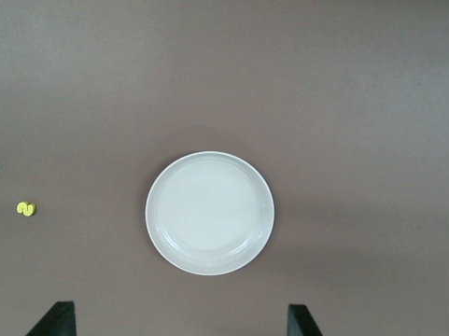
The physical width of the beige plate @ (x=210, y=214) comes out to 20.1 centimetres.
